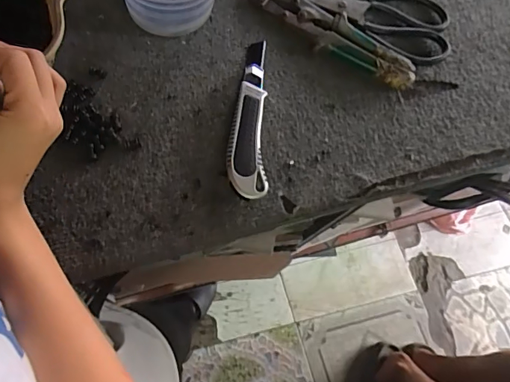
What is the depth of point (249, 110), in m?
0.428
